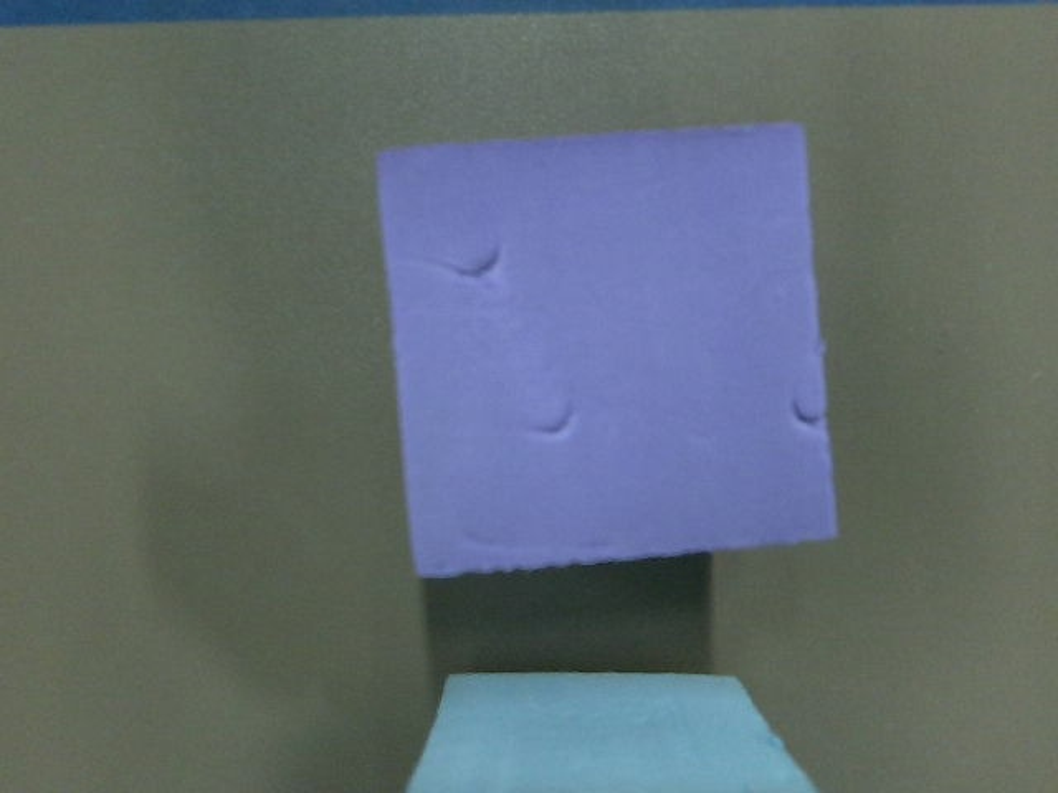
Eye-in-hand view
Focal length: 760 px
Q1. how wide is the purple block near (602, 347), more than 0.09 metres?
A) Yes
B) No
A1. B

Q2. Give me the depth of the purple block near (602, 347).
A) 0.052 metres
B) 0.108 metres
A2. B

